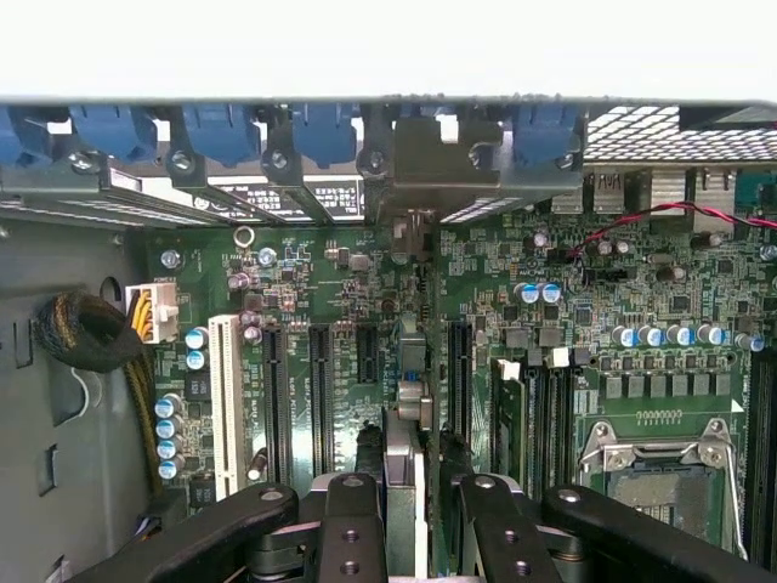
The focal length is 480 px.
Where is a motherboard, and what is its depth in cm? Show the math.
Position in the image: (366, 328)
Endpoints: (174, 408), (751, 373)
Size in the image = √((751 - 174)² + (408 - 373)²) = 578 px
Physical size ≈ 26.6 cm
Distance = focal length × physical size / size in the image = 480 × 26.6 / 578 = 22.1 cm
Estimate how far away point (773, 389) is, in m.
0.222
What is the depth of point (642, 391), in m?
0.217
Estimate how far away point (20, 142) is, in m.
0.087
